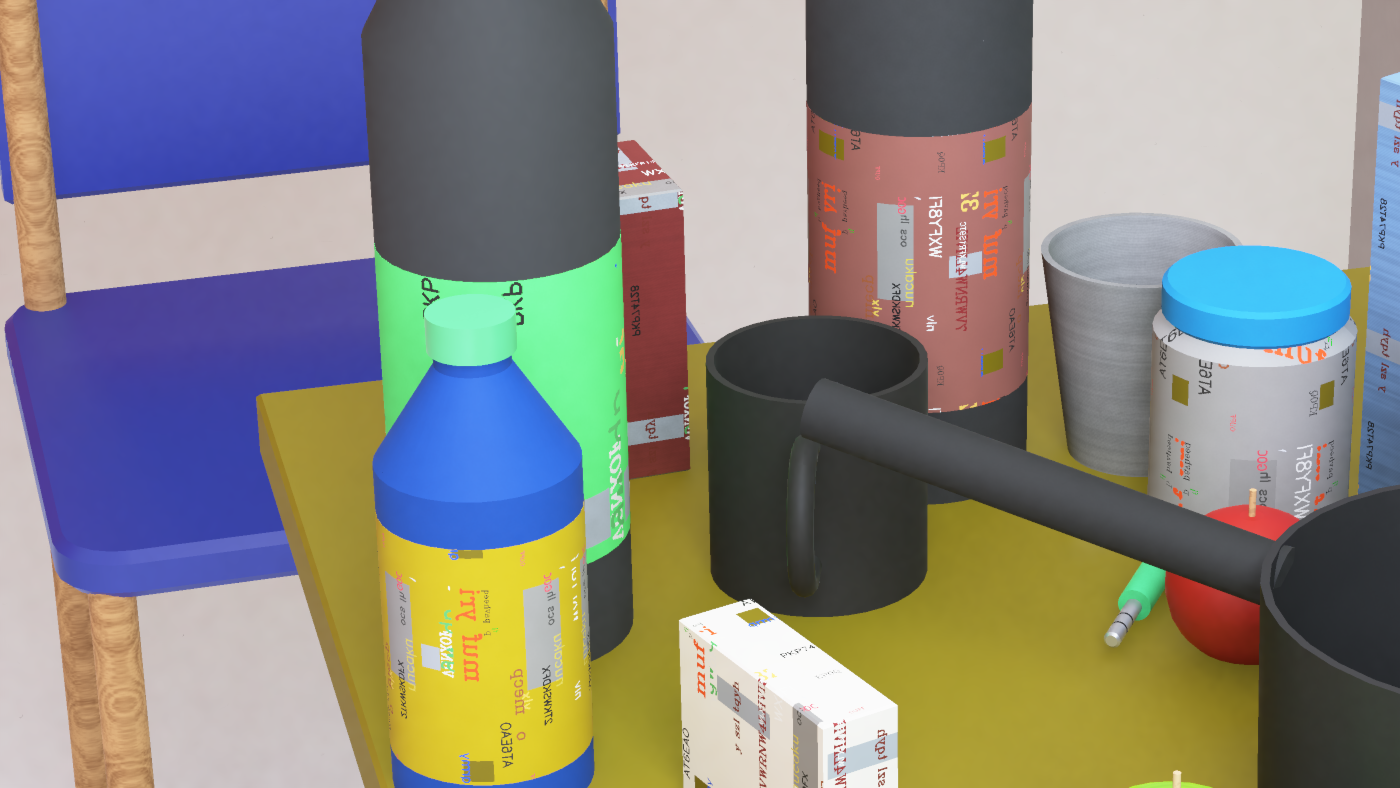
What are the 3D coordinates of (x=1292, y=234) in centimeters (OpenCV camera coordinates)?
(60.8, -16.4, 378.6)

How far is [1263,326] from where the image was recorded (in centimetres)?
137.0

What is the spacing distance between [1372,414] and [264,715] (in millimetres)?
1601

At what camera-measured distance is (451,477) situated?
1.198m

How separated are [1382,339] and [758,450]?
0.255 meters

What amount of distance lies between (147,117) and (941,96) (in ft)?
3.779

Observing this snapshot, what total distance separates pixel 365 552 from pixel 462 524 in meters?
0.243

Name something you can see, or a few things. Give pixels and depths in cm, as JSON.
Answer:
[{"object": "jar", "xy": [1252, 381], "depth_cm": 137.6}, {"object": "bottle", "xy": [483, 569], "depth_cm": 120.6}]

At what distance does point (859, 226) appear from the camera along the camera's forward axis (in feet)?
4.671

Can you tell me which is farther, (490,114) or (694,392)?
(694,392)

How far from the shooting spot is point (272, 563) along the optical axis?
2156 mm

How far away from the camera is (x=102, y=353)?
7.881ft

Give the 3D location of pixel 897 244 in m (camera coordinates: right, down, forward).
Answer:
(0.076, -0.058, 1.420)

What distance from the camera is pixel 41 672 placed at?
9.767ft

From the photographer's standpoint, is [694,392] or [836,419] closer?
[836,419]

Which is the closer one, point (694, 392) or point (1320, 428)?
point (1320, 428)

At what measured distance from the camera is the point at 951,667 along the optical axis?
1339 mm

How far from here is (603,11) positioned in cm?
128.1
